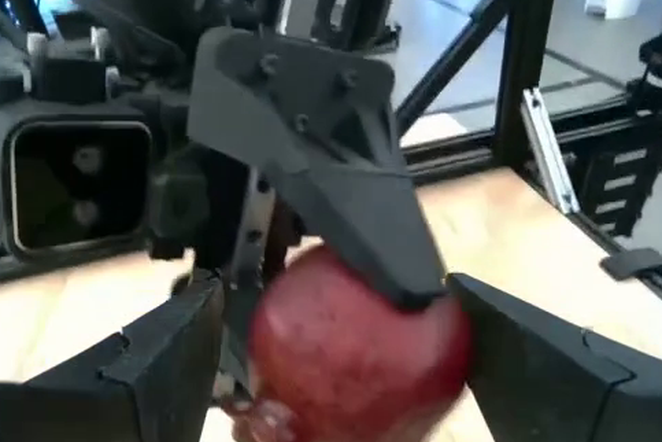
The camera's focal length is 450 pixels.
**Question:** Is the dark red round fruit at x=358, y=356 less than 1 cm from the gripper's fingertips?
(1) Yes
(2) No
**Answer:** 2

